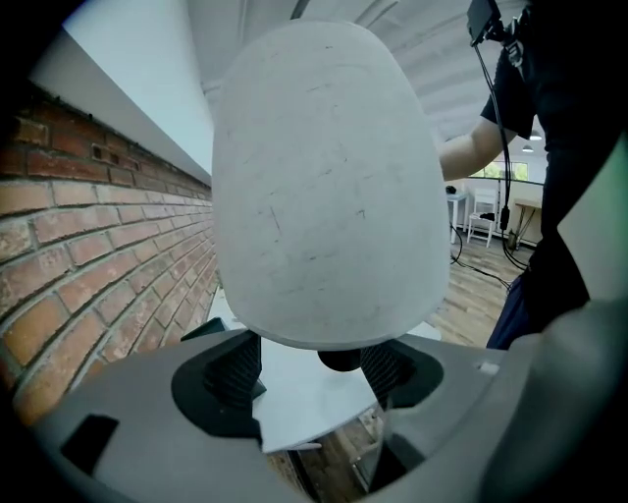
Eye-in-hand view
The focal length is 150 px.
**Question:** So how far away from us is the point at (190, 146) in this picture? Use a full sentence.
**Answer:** The distance between the lens and the point at (190, 146) is 0.526 meters.

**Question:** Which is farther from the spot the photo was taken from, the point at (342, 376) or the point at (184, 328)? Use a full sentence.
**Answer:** Out of the point at (342, 376) and the point at (184, 328), the one further from the camera is the point at (184, 328).

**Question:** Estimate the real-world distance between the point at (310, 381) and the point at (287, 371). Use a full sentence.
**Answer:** Taking depth into account, the point at (310, 381) and the point at (287, 371) are 0.060 meters apart.

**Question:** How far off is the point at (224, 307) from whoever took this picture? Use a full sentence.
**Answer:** The range from the camera to the point at (224, 307) is 0.552 meters.

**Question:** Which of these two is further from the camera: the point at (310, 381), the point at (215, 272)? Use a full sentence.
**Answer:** Of the point at (310, 381) and the point at (215, 272), the camera is farther from the point at (215, 272).

